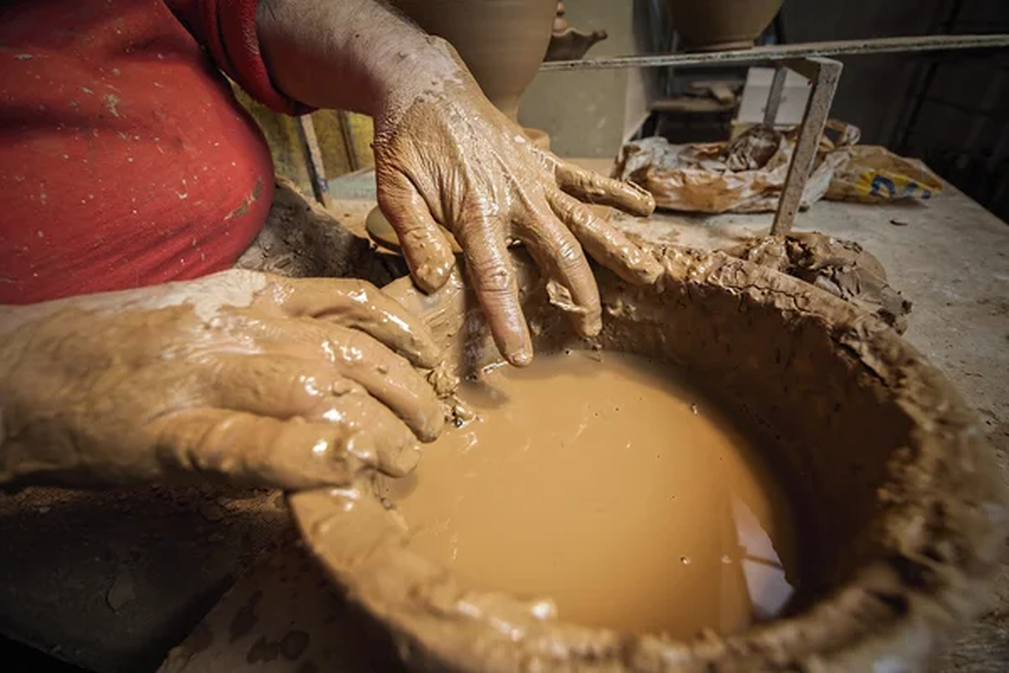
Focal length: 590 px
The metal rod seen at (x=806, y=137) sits 22 inches from the camera.
